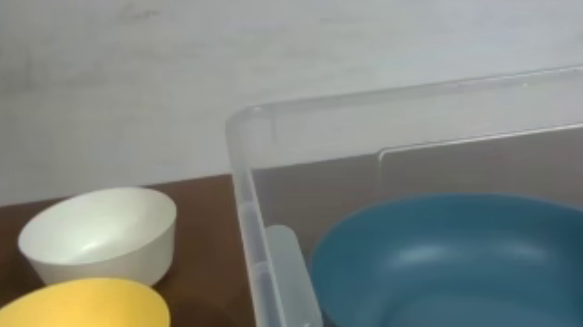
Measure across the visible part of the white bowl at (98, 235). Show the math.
True size: about 12.1 cm
Edge pixels: (19, 236), (173, 236)
Size in the image = 173 - 19 = 154 px
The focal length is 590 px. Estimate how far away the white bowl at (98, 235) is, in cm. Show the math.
Depth = focal length * true size / size in the image = 590 * 12.1 / 154 = 46.4 cm
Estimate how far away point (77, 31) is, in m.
0.555
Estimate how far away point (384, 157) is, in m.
0.392
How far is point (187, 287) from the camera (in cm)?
44.8
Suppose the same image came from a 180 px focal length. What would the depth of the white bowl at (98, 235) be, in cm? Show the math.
Depth = focal length * true size / size in the image = 180 * 12.1 / 154 = 14.1 cm
